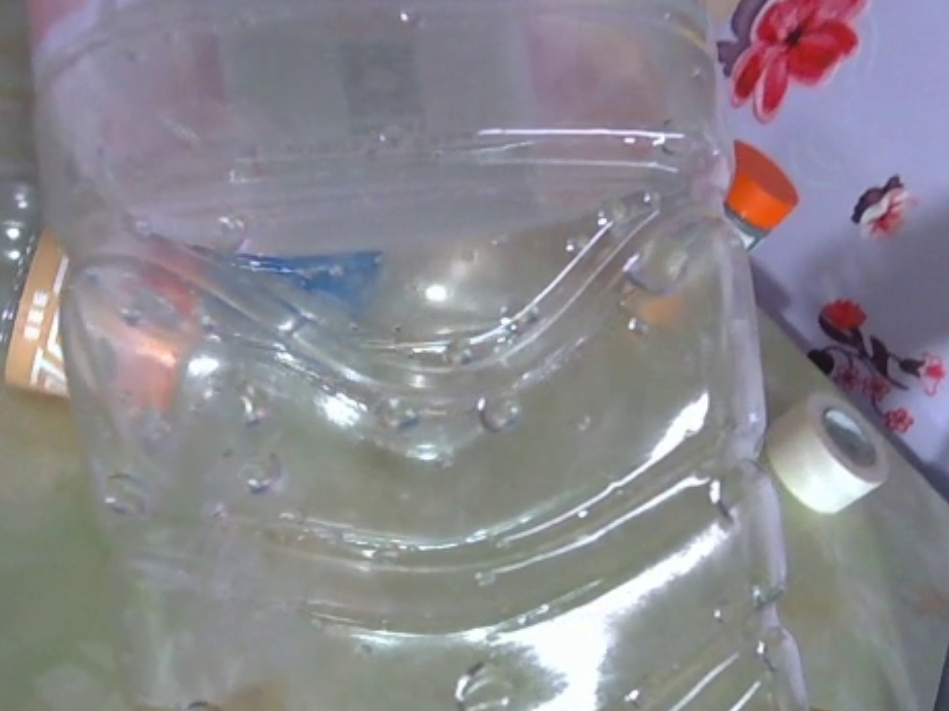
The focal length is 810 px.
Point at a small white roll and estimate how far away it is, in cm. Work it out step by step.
Pixel: (826, 452)
Opposite edges: (788, 408), (860, 498)
Apparent size = √((860 - 788)² + (498 - 408)²) = 115 px
Real size ≈ 6.7 cm
Distance from the camera = focal length × real size / apparent size = 810 × 6.7 / 115 = 47.2 cm
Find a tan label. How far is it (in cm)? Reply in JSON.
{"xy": [38, 322], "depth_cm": 23.2}
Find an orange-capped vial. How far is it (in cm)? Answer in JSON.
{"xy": [760, 186], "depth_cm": 43.5}
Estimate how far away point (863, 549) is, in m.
0.493
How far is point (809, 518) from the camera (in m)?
0.480
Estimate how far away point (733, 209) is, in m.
0.441
